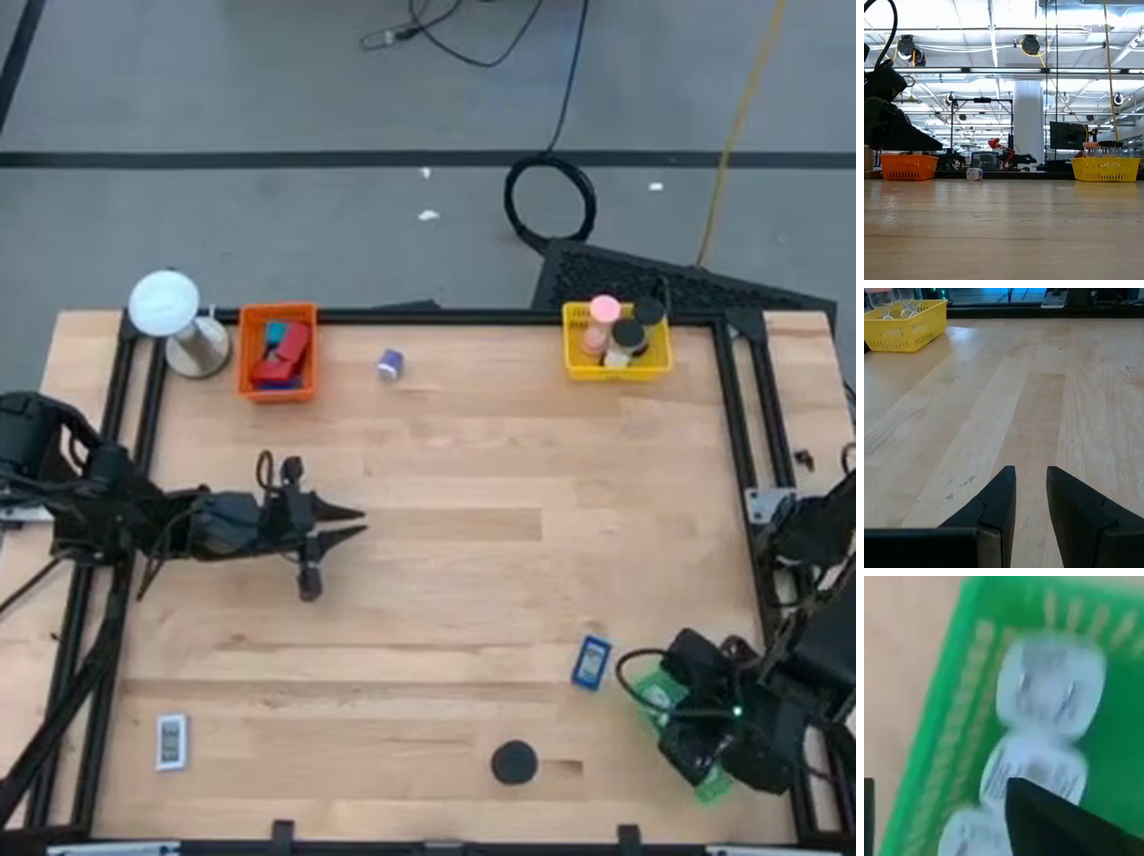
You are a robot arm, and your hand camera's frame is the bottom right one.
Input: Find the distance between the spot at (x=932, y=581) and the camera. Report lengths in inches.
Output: 7 inches, roughly.
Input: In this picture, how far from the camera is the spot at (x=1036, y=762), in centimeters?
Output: The spot at (x=1036, y=762) sits about 14 centimeters away.
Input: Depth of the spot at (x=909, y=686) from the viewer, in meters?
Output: Around 0.18 meters.
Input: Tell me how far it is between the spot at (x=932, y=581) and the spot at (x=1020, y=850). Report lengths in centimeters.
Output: My estimate is 11 centimeters.
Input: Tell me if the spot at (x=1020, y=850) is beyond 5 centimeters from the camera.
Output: Yes.
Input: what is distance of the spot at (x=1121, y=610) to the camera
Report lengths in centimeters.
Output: 13 centimeters, roughly.
